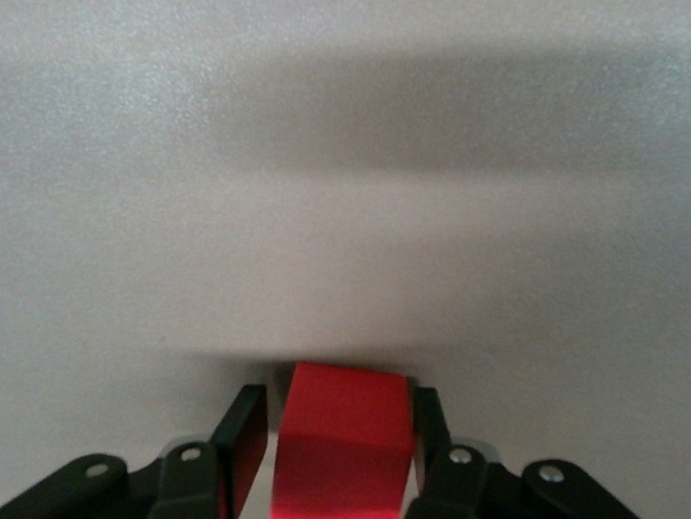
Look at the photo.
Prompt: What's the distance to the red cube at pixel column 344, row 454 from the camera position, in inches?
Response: Its depth is about 5 in.

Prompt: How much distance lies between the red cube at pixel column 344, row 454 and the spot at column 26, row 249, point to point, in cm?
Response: Just about 11 cm.

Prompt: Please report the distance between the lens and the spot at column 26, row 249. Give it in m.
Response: Around 0.15 m.

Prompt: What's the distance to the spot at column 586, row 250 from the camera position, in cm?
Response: Its depth is about 14 cm.

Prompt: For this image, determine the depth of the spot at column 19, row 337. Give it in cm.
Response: I'd estimate 16 cm.

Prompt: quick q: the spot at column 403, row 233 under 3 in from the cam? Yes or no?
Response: No.

